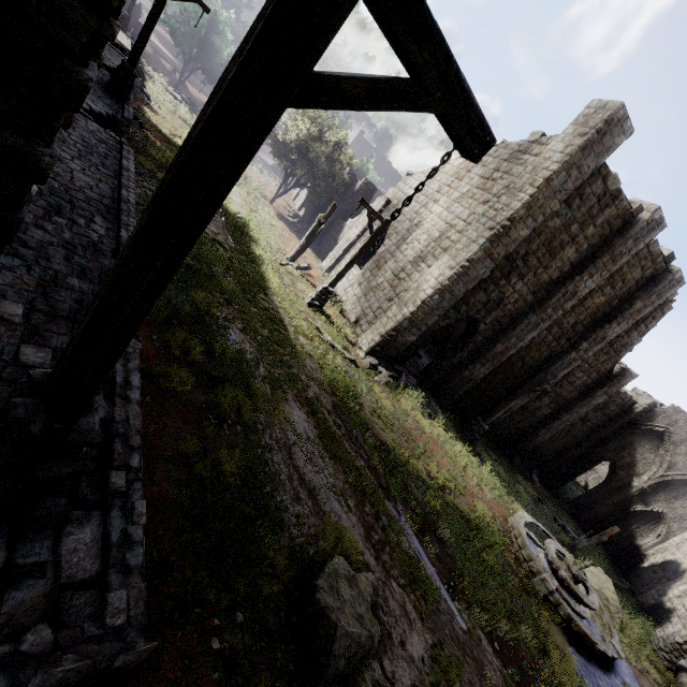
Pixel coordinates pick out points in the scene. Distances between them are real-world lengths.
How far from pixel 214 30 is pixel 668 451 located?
51.4 metres

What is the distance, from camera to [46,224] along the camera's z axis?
18.9 feet

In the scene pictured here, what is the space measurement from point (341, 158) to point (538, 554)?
24908 mm

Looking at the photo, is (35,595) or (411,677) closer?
(35,595)

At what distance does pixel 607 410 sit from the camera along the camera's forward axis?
22.9m

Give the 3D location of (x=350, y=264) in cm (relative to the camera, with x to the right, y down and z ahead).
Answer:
(29, -326, 1417)

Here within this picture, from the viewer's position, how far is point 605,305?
16.9m

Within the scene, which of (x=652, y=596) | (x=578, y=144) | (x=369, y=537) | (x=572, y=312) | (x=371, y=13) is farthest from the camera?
(x=652, y=596)

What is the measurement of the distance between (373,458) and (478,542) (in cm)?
407

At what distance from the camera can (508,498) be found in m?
14.5

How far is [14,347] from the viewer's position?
3984mm

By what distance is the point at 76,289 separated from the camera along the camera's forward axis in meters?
5.24

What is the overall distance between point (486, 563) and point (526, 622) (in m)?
1.36

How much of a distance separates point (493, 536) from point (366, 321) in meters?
10.2

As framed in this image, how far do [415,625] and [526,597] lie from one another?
509 cm

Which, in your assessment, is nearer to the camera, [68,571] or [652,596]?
[68,571]

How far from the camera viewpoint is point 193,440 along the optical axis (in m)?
5.51

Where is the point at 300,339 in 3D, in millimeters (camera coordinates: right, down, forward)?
(-1451, -125, 11461)

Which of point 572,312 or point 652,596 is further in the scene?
point 652,596

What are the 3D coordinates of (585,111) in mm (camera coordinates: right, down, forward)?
(8517, -8177, 12086)

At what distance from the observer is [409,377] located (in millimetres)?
16062

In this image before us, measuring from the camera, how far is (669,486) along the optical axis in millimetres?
22688

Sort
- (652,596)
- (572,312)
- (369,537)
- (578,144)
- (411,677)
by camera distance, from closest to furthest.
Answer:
(411,677) → (369,537) → (578,144) → (572,312) → (652,596)
